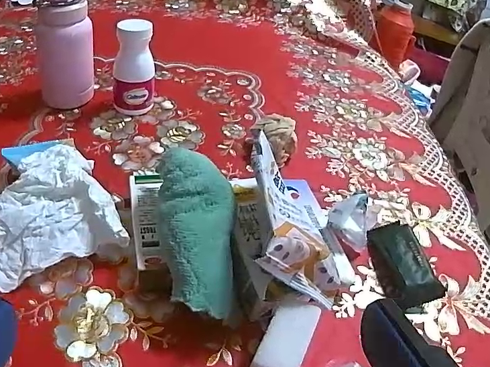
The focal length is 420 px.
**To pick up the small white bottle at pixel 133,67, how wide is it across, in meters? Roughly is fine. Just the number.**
0.05

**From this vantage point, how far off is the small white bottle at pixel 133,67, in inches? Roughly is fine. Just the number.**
18

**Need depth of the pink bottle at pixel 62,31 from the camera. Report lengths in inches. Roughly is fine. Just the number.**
17

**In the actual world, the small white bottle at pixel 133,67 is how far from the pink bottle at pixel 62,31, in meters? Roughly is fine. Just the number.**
0.09

